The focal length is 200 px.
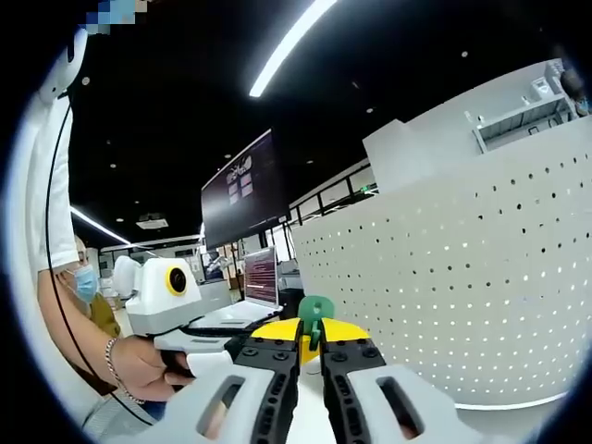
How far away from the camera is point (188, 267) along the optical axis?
164mm

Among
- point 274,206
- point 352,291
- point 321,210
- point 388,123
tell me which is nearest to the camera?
point 352,291

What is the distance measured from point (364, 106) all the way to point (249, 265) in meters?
2.606

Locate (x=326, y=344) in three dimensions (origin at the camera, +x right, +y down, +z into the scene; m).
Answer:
(0.009, 0.054, 0.078)

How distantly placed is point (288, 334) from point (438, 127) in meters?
3.005

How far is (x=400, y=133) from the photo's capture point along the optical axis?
95.01 inches

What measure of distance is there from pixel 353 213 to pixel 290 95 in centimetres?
232.1

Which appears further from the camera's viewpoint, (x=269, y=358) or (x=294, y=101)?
(x=294, y=101)

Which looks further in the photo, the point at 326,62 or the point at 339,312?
the point at 326,62

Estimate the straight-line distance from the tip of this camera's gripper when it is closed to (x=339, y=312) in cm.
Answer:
27.0

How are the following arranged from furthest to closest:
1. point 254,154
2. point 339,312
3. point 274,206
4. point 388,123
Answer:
point 388,123, point 254,154, point 274,206, point 339,312

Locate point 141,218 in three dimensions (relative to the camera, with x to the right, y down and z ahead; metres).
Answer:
(-4.557, -0.234, 3.935)

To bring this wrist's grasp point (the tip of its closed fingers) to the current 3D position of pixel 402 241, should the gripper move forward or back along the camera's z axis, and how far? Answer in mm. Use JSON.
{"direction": "forward", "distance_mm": 115}

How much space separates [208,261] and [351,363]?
5.203 m

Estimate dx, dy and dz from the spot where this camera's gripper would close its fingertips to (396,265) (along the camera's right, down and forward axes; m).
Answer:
(0.115, 0.000, 0.126)

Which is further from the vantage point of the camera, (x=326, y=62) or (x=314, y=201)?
(x=314, y=201)

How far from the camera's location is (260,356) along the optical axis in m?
0.063

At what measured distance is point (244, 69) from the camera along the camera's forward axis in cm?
142.5

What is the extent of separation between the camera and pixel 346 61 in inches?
60.83

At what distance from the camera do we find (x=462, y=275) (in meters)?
0.173

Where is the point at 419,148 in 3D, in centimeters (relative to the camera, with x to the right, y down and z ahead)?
(159.3, -111.8, 228.6)

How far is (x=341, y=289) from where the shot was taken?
35.6cm

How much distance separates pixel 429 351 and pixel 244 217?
2.355 ft

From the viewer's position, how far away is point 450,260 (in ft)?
0.614

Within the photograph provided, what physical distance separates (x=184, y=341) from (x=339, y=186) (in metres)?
4.448

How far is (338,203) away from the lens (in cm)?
447.2

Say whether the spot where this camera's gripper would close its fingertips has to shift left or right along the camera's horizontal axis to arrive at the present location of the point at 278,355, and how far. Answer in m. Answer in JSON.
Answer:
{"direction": "left", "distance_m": 0.023}
